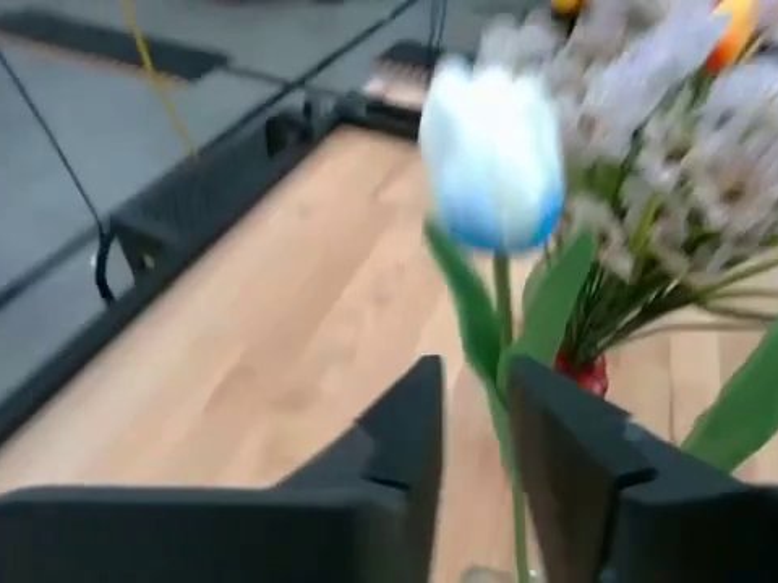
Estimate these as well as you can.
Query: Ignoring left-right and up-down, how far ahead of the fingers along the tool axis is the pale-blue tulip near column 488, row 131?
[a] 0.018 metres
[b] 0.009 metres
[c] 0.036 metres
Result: [c]
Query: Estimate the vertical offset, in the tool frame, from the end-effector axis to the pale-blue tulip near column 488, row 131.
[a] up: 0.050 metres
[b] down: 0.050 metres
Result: [a]
